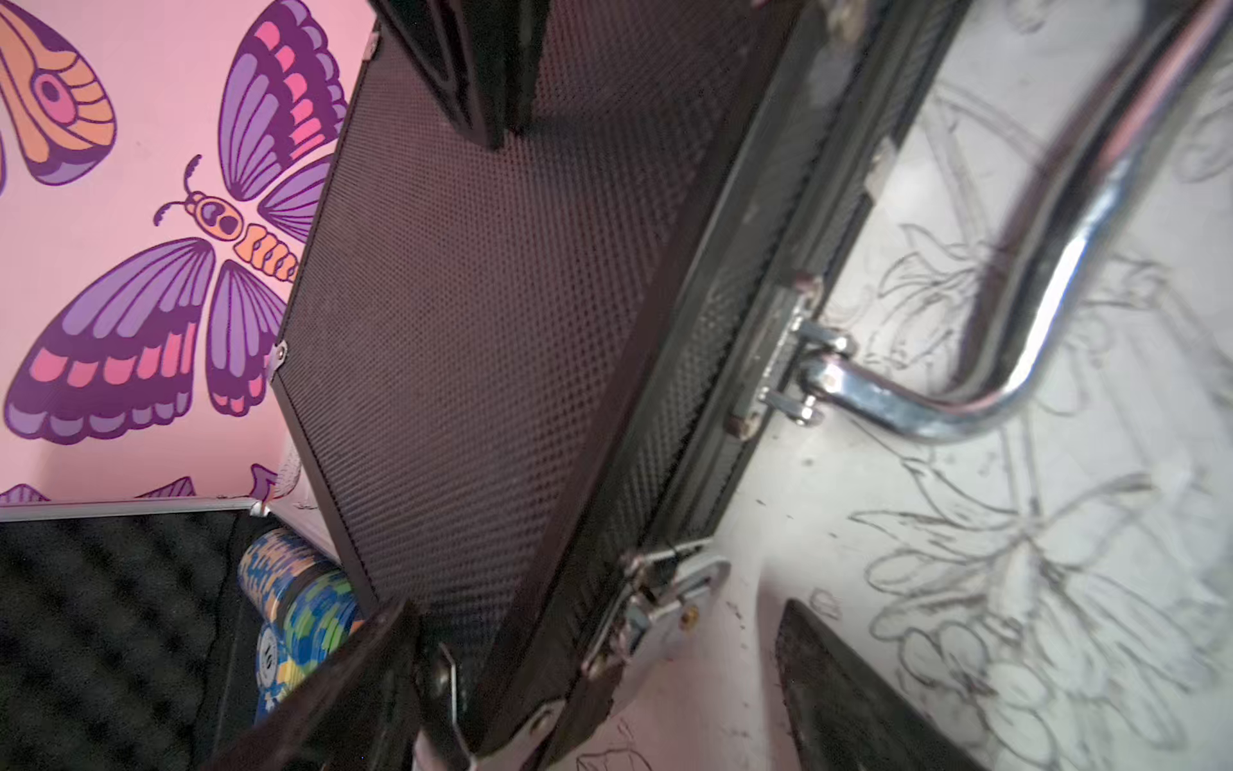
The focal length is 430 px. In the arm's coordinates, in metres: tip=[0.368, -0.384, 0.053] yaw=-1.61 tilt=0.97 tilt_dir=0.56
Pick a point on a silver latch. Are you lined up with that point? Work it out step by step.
Silver latch: at (668, 601)
Where the gripper would land, going straight down: (597, 622)
Error right in the image ≈ 0.016 m
Error up in the image ≈ 0.006 m
Image right, in the arm's axes = (cos(yaw), sin(yaw)) = (cos(-1.61), sin(-1.61)) = (-0.039, -0.999)
Image up, in the arm's axes = (-sin(yaw), cos(yaw)) = (0.999, -0.039)
Move = error right × image right + error up × image up = 0.016 × (-0.039, -0.999) + 0.006 × (0.999, -0.039) = (0.005, -0.016) m
Goal = tip + move = (0.368, -0.384) + (0.005, -0.016) = (0.373, -0.400) m
Distance to move = √(0.005² + (-0.016)²) = 0.017 m
Lined up (within 0.02 m)? 0.017 < 0.02, so yes
